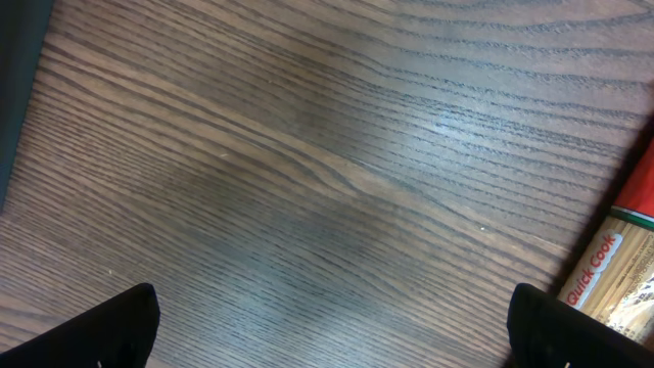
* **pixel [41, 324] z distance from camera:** 20.7 centimeters
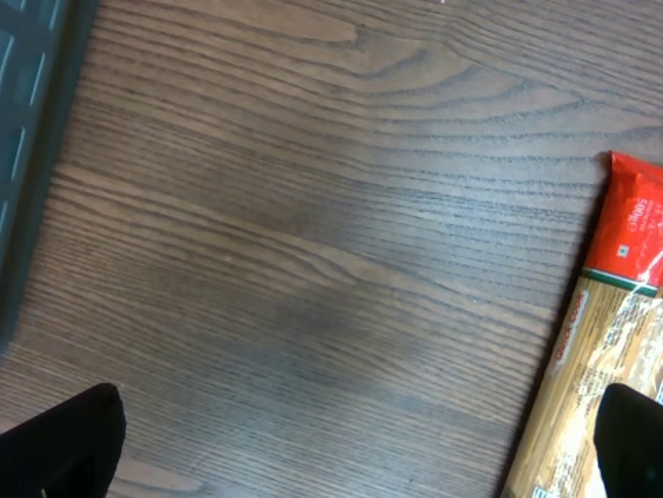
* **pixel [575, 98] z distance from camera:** 24.6 centimeters
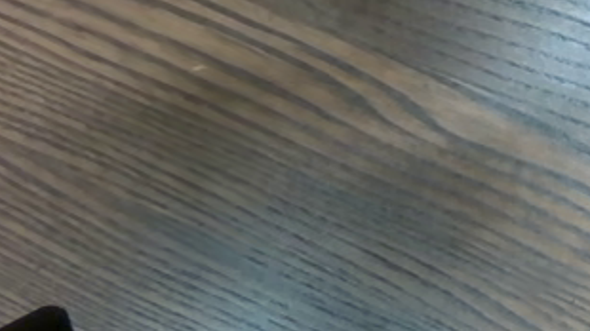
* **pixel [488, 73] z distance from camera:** 16.9 centimeters
